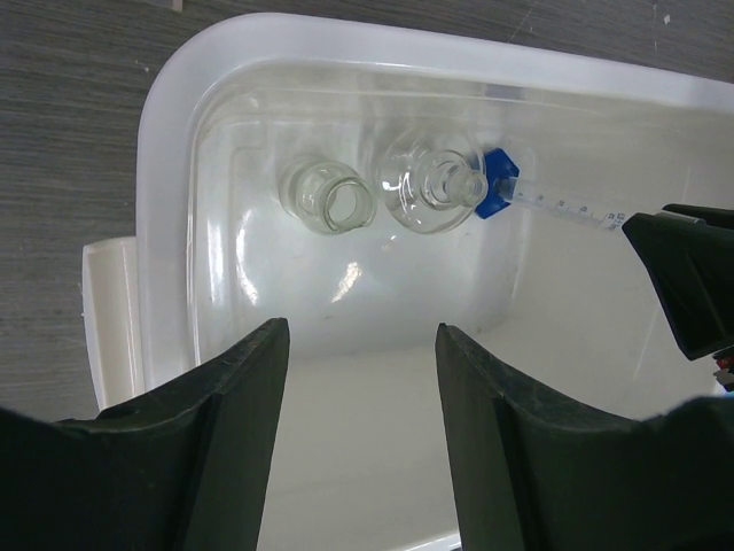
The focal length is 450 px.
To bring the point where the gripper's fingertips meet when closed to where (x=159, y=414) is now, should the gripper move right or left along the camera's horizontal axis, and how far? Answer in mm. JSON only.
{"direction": "left", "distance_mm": 31}

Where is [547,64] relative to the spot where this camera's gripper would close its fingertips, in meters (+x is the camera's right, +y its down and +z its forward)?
(0.070, -0.097, 0.017)

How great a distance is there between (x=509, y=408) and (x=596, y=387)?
0.311 metres

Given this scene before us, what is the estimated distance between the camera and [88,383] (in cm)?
30.9

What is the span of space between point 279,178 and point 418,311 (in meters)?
0.167

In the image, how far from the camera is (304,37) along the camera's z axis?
133mm

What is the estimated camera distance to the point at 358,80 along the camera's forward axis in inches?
6.24

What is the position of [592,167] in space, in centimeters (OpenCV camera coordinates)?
(17.3, -8.5, 34.4)

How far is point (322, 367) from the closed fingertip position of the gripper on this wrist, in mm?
227

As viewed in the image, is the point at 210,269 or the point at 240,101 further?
the point at 210,269

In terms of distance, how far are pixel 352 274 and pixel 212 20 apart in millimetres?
197

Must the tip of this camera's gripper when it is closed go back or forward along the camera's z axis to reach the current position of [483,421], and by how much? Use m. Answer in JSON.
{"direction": "back", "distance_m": 0.059}

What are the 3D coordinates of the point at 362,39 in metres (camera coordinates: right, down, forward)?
(-0.001, -0.074, 0.139)

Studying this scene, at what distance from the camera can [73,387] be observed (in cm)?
30.7

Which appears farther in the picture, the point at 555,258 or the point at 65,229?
the point at 555,258

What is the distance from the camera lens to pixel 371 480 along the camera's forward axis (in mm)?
253

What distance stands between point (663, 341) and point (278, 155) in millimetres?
296

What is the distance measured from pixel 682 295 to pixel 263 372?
216 mm

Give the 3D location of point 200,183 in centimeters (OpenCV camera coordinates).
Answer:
(-11.0, -6.2, 29.5)

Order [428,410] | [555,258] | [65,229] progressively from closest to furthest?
1. [65,229]
2. [428,410]
3. [555,258]

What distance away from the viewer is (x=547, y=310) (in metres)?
0.398

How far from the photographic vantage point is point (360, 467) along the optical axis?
0.262 meters

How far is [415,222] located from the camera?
31.1cm

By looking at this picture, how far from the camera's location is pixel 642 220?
23.6 centimetres

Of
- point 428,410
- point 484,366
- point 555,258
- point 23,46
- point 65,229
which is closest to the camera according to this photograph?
point 484,366

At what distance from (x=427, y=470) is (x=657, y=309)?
0.197 m
